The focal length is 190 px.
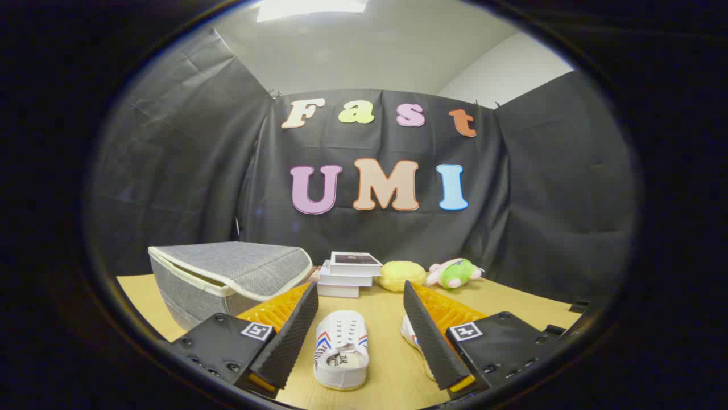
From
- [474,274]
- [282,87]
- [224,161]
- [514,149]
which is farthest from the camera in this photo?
[282,87]

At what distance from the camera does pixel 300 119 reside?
111.0cm

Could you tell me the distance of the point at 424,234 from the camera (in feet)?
3.433

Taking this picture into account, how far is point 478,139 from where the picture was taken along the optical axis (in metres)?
1.111

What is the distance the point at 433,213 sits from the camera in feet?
3.482

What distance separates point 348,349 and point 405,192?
983 millimetres

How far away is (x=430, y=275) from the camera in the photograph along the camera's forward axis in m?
0.640

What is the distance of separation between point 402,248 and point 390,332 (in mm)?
743

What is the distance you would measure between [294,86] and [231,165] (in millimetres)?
1011

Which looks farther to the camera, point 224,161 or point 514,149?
point 514,149

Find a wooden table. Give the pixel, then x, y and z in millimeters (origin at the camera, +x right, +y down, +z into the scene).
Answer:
[512, 302], at (437, 312, 367)

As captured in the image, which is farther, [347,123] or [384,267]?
[347,123]

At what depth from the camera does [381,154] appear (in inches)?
43.57

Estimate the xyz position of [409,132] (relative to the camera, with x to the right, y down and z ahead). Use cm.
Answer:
(27.4, -61.0, 112.9)

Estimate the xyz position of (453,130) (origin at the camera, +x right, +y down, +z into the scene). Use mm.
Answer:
(613, -678, 1133)

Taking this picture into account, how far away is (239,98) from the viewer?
0.825m

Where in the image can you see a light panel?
(310,8)

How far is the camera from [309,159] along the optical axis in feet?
3.512

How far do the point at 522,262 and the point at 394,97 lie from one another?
1607 mm
